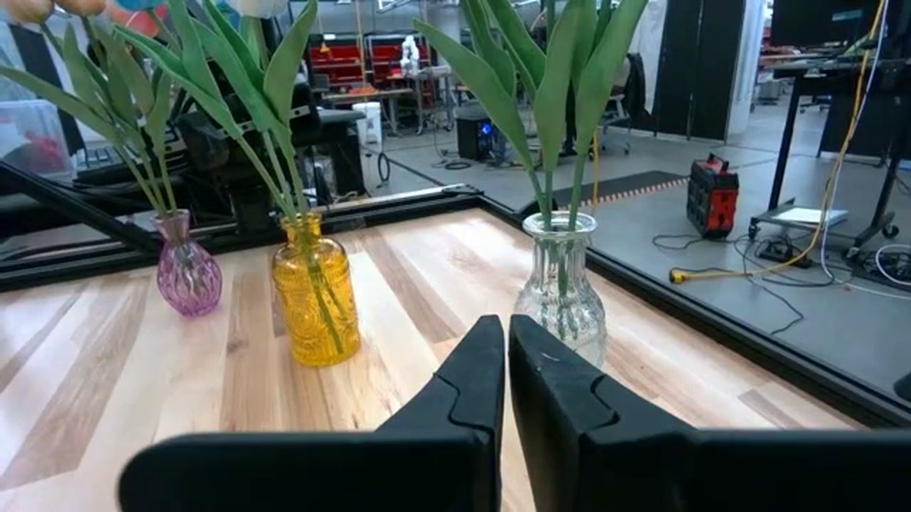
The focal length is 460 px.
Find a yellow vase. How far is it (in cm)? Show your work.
Position in the image: (311, 270)
Endpoints: (298, 219), (334, 362)
Span in pixels = √((334 − 298)² + (362 − 219)²) = 147 px
Physical span ≈ 12.8 cm
Distance = focal length × physical span ÷ span in pixels = 460 × 12.8 ÷ 147 = 40.1 cm
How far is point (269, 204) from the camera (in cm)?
69.8
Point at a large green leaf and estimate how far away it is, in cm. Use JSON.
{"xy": [289, 54], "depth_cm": 28.2}
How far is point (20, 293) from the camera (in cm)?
57.7
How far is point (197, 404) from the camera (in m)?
0.36
